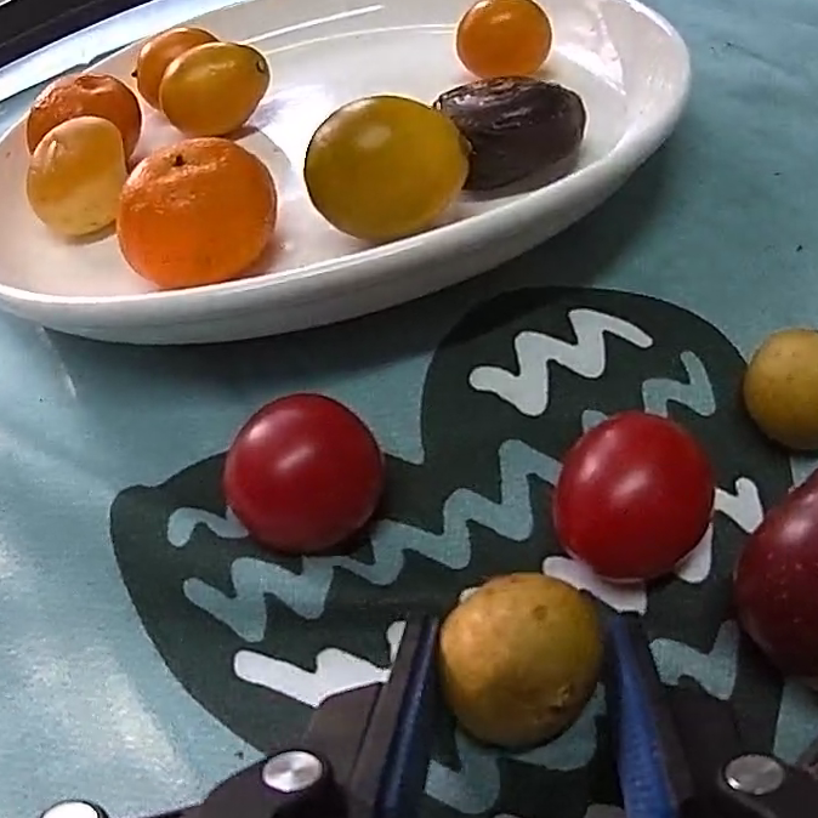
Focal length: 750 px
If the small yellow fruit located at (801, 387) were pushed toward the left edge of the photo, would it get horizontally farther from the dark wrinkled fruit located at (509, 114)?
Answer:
No
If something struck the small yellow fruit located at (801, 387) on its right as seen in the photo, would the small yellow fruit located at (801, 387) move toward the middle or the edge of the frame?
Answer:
The middle
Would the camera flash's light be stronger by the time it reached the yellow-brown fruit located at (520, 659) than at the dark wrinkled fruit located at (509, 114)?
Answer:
Yes
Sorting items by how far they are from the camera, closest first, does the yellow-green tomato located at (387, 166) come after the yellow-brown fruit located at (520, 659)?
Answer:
Yes
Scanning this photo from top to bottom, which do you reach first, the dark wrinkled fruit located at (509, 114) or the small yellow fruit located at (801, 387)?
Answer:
The dark wrinkled fruit
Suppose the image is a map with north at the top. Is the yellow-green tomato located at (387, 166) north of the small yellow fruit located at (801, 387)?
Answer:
Yes
